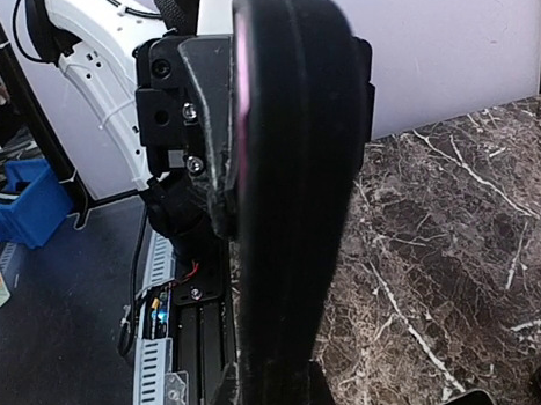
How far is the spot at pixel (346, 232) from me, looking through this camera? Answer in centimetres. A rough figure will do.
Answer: About 54 cm from the camera.
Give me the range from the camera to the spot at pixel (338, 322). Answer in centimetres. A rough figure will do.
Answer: 43 cm from the camera.
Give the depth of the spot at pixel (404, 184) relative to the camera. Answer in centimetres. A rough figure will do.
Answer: About 58 cm from the camera.
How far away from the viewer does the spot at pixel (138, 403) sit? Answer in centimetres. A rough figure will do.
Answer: The depth is 40 cm.
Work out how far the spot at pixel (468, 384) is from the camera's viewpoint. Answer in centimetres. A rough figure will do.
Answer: 33 cm.
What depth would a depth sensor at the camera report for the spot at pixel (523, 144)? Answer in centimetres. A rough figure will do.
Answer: Roughly 57 cm.
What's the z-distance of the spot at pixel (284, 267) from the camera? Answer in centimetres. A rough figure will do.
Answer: Estimated at 5 cm.
